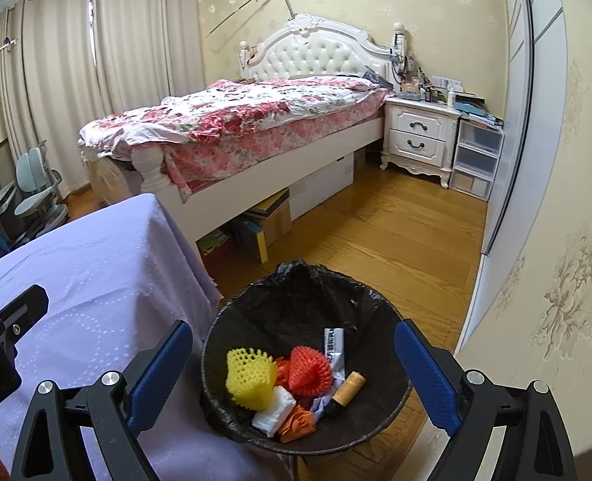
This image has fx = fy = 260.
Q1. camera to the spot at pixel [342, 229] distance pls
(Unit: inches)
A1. 50.8 in

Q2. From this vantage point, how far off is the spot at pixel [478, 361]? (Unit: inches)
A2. 14.7 in

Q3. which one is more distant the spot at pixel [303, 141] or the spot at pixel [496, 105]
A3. the spot at pixel [496, 105]

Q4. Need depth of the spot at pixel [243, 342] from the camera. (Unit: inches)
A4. 13.9 in

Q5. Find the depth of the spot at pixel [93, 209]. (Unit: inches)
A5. 72.2 in

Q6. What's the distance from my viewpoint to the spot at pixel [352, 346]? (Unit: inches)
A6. 14.6 in

